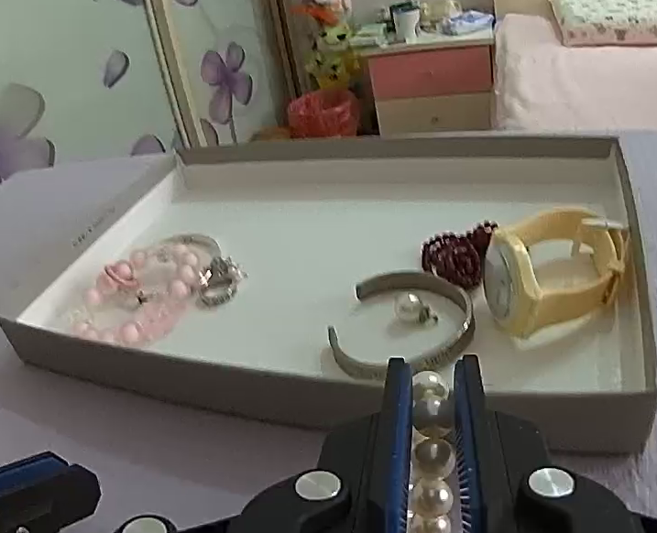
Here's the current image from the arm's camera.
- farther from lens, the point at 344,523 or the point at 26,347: the point at 26,347
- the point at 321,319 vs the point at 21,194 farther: the point at 21,194
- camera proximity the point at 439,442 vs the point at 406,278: the point at 439,442
